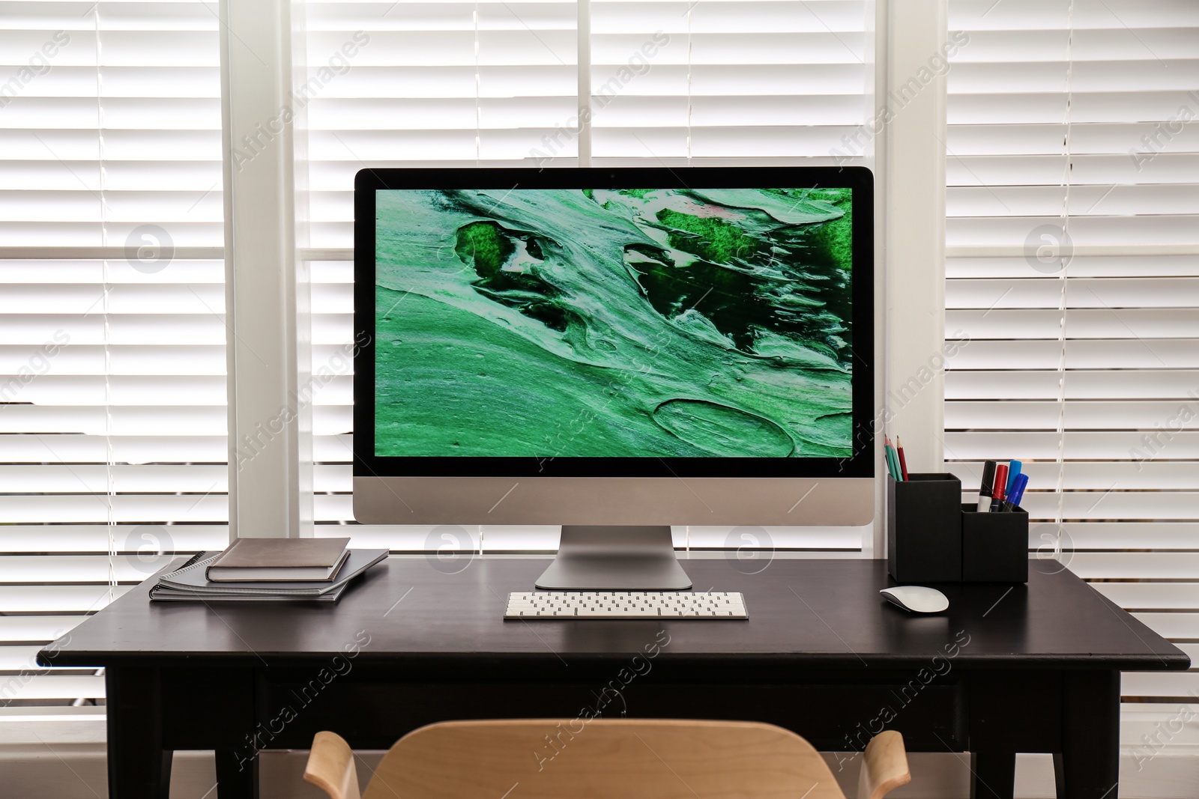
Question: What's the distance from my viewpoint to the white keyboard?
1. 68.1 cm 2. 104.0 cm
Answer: 2

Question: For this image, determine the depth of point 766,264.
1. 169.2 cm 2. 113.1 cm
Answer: 2

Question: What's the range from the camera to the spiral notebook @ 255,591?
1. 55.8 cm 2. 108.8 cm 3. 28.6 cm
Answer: 2

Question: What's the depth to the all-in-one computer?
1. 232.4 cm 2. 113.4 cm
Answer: 2

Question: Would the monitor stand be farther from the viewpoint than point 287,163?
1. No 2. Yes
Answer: 1

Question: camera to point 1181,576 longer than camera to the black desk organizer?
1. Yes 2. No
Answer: 1

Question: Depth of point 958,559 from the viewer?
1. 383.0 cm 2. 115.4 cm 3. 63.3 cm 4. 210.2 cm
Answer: 2

